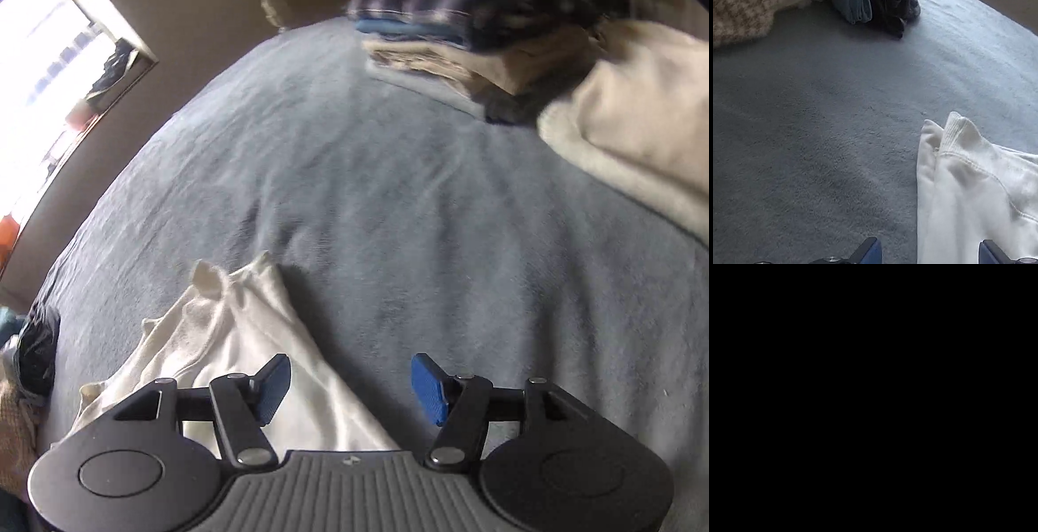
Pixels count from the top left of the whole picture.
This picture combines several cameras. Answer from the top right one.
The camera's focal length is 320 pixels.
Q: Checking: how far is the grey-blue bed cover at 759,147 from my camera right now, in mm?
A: 228 millimeters
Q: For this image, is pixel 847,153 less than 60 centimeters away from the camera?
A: yes
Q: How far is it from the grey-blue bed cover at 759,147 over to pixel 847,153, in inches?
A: 2.8 inches
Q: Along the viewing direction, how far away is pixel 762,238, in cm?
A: 18.2 centimeters
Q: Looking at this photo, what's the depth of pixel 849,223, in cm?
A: 21.5 centimeters
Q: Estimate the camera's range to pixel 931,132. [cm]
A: 30.7 centimeters
